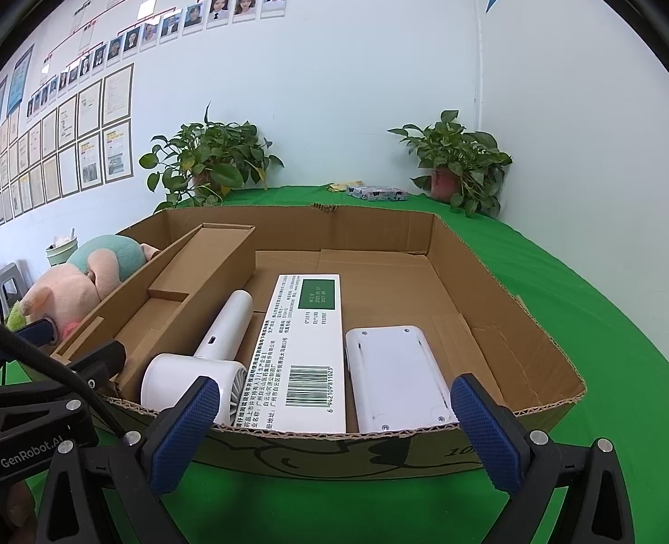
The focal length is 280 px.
Question: What's the distance to the white hair dryer near (211, 349) from the camera position? Tell me briefly.
Answer: 6.8 inches, roughly.

Question: What's the distance to the spot at pixel (536, 457) from the camera position? Tell me briefly.
Answer: About 1.9 inches.

Question: Which lies at a shorter distance from the camera: the spot at pixel (308, 380) or the cardboard insert near (175, 294)? Tell me briefly.
Answer: The spot at pixel (308, 380).

Question: Which sits in front relative to the camera, the shallow cardboard box near (492, 294) or the white medicine carton near (308, 344)? Tell me briefly.
Answer: The white medicine carton sits closer.

Question: How far is it from the white medicine carton near (308, 344) over to the spot at pixel (308, 380)? Tell me briefly.
Answer: They're about 1.2 inches apart.

Question: depth of the spot at pixel (286, 228)
Tell me briefly.
Answer: The camera is 16.5 inches from the spot at pixel (286, 228).

Question: The spot at pixel (501, 373) — depth? Tell me briefly.
Answer: Estimated at 7.4 inches.

